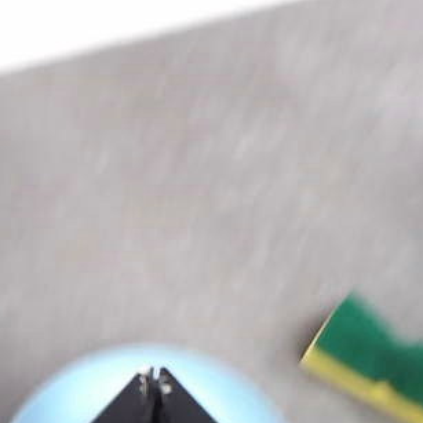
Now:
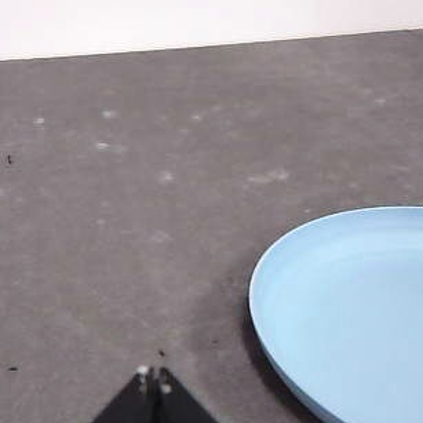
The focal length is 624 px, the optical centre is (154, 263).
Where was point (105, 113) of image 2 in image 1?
out of view
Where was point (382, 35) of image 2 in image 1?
[104, 50]
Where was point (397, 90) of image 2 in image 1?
[117, 142]
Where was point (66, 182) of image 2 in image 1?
out of view
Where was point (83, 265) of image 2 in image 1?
out of view
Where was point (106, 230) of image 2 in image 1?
out of view
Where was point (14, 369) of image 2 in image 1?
out of view
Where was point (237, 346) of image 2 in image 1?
out of view
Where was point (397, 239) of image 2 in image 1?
[109, 374]
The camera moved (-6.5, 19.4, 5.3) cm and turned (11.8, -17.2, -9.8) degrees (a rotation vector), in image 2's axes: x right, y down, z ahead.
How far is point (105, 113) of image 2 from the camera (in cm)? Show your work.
Same point in image 1: out of view, so can't triangulate
Depth by eye ~ 58.6 cm
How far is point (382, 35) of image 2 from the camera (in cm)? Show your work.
Same point in image 1: (104, 50)
Lens distortion: small
With the camera's turn undone = (104, 50) rotated by (-11.8, 17.2, 9.8) degrees = (317, 193)
Parallax in y = 193 - 35 = 158 px
Pixels from centre = 193 - 263 = -70 px
Depth = (focal length * move down - pixels from centre * move ahead) / parallax = (624 * 19.4 - (-70) * 5.3) / 158 = (12105.6 - (-371)) / 158 = 12476.6 / 158 = 79.0 cm
